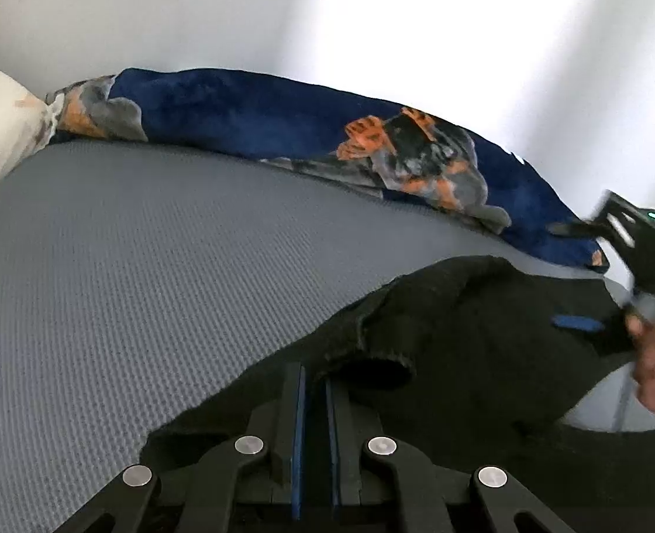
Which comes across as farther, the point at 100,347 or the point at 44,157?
the point at 44,157

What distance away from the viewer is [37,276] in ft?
0.752

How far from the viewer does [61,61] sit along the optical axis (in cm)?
39.2

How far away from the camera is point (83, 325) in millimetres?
220

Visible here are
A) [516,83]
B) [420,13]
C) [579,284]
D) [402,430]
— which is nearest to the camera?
[402,430]

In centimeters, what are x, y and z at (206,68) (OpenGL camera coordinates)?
(-15.5, 26.1, -40.2)

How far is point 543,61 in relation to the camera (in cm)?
42.4

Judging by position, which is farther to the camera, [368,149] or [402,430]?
[368,149]

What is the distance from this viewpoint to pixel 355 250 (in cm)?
38.3

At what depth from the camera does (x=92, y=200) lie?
314 mm

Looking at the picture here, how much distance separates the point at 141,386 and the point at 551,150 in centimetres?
67.4

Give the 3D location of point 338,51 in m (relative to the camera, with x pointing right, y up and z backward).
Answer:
(0.018, 0.301, -0.441)

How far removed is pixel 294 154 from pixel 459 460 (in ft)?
1.253

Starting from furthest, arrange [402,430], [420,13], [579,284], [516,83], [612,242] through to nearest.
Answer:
[579,284] > [516,83] > [420,13] > [612,242] > [402,430]

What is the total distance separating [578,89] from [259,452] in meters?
0.669

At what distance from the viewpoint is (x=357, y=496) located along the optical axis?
59 millimetres

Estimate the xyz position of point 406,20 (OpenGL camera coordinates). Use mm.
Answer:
(113, 341, -408)

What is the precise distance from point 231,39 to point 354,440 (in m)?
0.516

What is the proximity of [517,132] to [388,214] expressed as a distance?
287 mm

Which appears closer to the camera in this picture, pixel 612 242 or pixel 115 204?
pixel 612 242

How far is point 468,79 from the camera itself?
46.2cm

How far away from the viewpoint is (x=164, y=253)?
297 millimetres

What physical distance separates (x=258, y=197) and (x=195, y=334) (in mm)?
198
